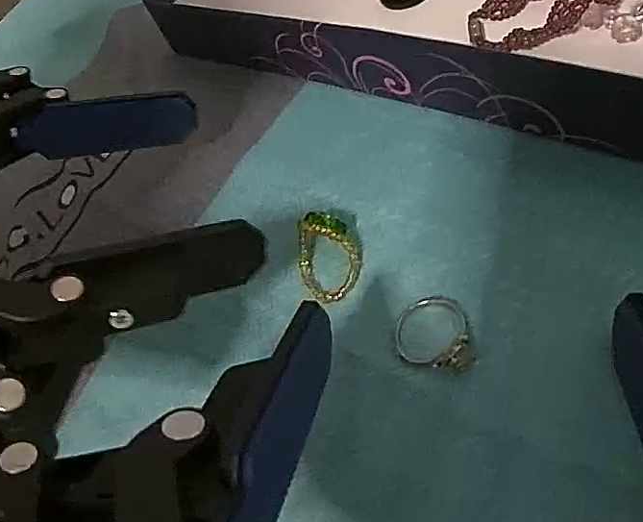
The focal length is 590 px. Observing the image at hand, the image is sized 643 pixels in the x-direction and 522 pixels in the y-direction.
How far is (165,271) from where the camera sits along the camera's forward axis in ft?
0.422

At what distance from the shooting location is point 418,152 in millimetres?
171

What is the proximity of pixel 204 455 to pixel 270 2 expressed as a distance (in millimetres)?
224

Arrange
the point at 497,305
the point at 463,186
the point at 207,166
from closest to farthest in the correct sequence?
the point at 497,305, the point at 463,186, the point at 207,166

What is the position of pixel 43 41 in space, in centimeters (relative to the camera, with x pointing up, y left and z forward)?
(14.1, 20.5, 36.4)

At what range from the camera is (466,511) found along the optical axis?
0.113 meters

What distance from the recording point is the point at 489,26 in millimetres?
185

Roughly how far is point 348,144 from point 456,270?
62 millimetres

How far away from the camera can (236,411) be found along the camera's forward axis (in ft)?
0.295

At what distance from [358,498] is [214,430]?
54 millimetres

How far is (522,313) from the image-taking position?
0.131 meters

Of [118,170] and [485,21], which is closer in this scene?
[485,21]

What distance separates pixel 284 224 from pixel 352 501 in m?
0.085

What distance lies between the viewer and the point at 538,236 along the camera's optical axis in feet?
0.456

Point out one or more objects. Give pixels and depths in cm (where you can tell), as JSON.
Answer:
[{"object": "silver ring", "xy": [434, 332]}, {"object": "purple bead bracelet", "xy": [549, 6]}, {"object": "dark blue tray", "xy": [559, 115], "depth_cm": 13.9}, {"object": "green stone", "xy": [328, 259], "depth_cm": 16.4}]

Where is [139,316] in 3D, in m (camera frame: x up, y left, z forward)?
(-0.013, 0.040, 0.124)

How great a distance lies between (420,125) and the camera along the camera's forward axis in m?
0.176

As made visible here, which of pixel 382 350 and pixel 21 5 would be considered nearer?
pixel 382 350
